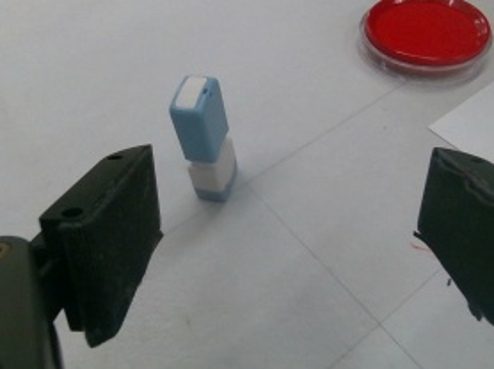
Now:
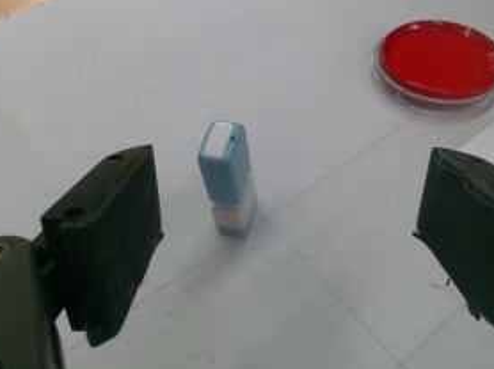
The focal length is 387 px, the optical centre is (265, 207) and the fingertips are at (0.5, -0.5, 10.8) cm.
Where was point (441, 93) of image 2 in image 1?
[427, 60]
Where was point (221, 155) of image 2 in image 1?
[193, 107]
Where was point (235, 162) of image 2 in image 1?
[208, 115]
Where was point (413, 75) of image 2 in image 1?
[398, 44]
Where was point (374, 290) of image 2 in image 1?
[354, 251]
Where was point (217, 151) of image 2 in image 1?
[189, 103]
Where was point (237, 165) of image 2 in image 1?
[210, 119]
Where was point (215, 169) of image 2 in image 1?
[188, 123]
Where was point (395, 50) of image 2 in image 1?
[380, 21]
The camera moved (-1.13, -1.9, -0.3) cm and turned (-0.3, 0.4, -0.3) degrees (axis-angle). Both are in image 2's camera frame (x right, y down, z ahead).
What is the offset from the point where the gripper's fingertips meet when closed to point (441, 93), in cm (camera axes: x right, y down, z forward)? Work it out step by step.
Match in image 1: (427, 60)
Lens distortion: small
Without the rotation = (427, 60) rotated by (0.3, -0.4, 0.3) degrees = (425, 59)
Shift in y = 59 - 93 = -34 px
Pixels from centre = 59 - 207 = -148 px
Depth = (focal length × move down - pixels from centre × move ahead) / shift = (387 × (-1.9) - (-148) × (-0.3)) / (-34) = (-735.3 - 44.4) / (-34) = -779.7 / (-34) = 22.9 cm
Right of the camera ≈ 10.5 cm
Down from the camera ≈ -6.9 cm
From the fingertips = (right, down, depth) - fingertips = (10.5, -6.9, 22.9) - (0.5, -0.5, 10.8) = (10.0, -6.4, 12.1) cm
Between the fingers? no
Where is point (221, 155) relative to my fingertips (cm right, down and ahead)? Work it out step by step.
Match in image 1: (193, 107)
Lens distortion: small
Without the rotation = (193, 107) rotated by (0.3, -0.4, 0.3) degrees = (191, 104)
Shift in y = 104 - 155 = -51 px
Pixels from centre = 104 - 207 = -103 px
Depth = (focal length × move down - pixels from centre × move ahead) / shift = (387 × (-1.9) - (-103) × (-0.3)) / (-51) = (-735.3 - 30.9) / (-51) = -766.2 / (-51) = 15.0 cm
Right of the camera = (x - centre x) × depth / focal length = (221 - 265) × 15.0 / 387 = -1.7 cm
Down from the camera = (y - centre y) × depth / focal length = (155 - 207) × 15.0 / 387 = -2.0 cm
From the fingertips = (right, down, depth) - fingertips = (-1.7, -2.0, 15.0) - (0.5, -0.5, 10.8) = (-2.2, -1.5, 4.2) cm
Between the fingers? no
